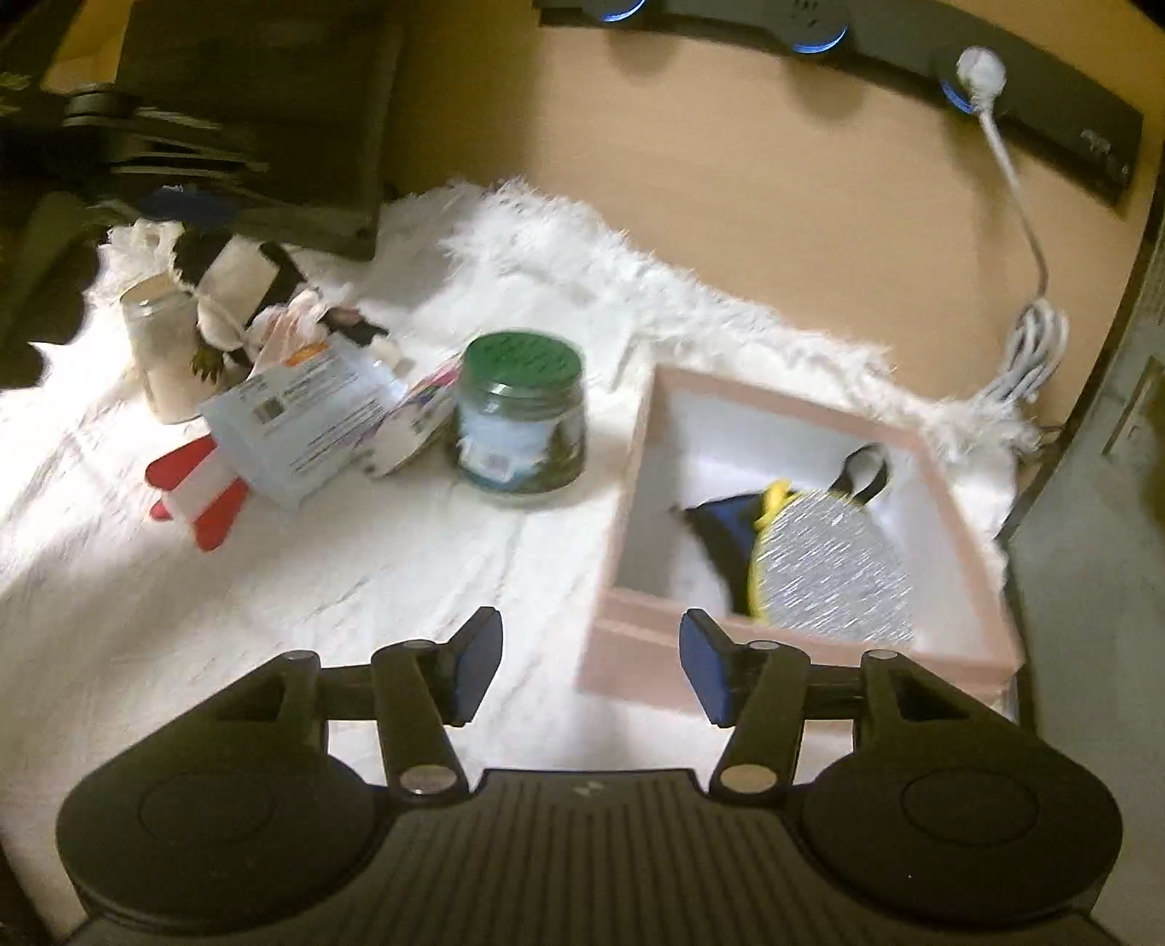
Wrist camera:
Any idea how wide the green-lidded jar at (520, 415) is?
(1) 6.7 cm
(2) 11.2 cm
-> (1)
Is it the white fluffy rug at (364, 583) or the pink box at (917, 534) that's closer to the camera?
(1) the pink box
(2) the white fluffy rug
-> (2)
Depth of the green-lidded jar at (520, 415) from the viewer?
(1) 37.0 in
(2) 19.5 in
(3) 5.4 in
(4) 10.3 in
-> (4)
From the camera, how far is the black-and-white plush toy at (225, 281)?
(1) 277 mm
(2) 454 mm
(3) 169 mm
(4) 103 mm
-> (1)
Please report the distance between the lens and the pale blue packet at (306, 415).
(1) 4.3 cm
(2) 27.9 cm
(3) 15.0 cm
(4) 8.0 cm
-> (2)
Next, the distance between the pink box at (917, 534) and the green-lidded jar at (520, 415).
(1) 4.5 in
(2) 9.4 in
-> (2)
